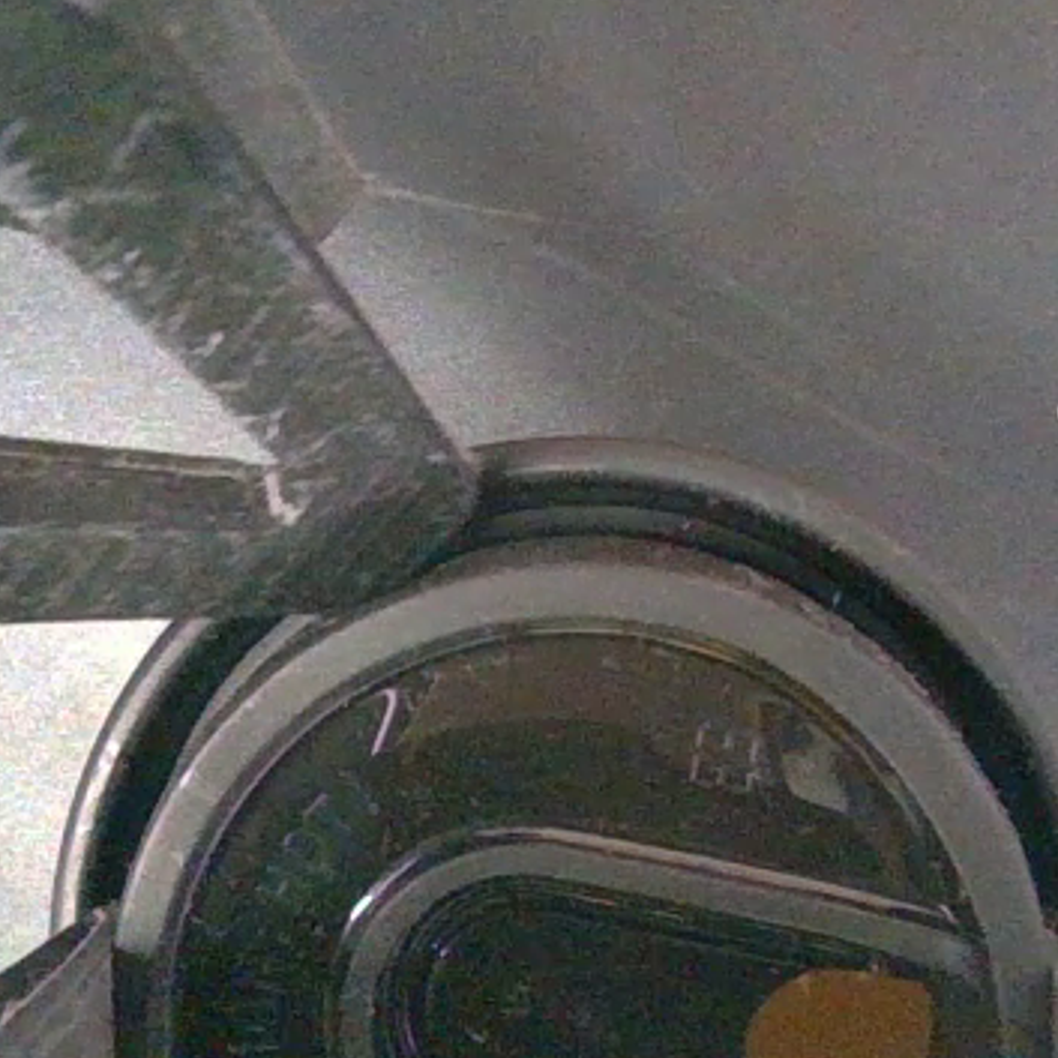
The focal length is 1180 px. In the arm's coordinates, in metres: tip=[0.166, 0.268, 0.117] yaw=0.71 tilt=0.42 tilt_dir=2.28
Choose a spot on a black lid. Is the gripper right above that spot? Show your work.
Black lid: at (573, 1014)
Spot straight below the gripper: (564, 975)
Error right in the picture ≈ 0.000 m
Error up in the picture ≈ 0.000 m
Picture right, in the arm's axes = (cos(yaw), sin(yaw)) = (cos(0.71), sin(0.71)) = (0.758, 0.652)
Picture up, in the arm's axes = (-sin(yaw), cos(yaw)) = (-0.652, 0.758)
Move = error right × picture right + error up × picture up = 0.000 × (0.758, 0.652) + 0.000 × (-0.652, 0.758) = (0.000, 0.000) m
New position = tip + move = (0.166, 0.268) + (0.000, 0.000) = (0.166, 0.268) m
Distance to move = √(0.000² + 0.000²) = 0.000 m
Lined up (within 0.02 m)? 0.000 < 0.02, so yes
